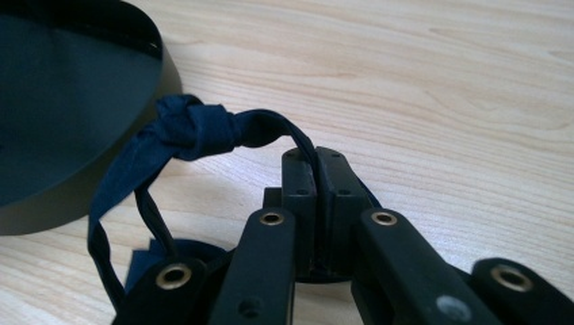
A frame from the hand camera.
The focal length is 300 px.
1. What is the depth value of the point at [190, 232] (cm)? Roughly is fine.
about 14 cm
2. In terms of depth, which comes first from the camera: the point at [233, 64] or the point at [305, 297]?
the point at [305, 297]
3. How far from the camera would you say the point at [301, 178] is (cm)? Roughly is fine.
about 9 cm
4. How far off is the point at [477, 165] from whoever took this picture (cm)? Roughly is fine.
about 15 cm
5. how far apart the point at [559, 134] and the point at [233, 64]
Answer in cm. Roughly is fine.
about 20 cm
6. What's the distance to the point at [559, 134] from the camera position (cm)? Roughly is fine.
about 16 cm
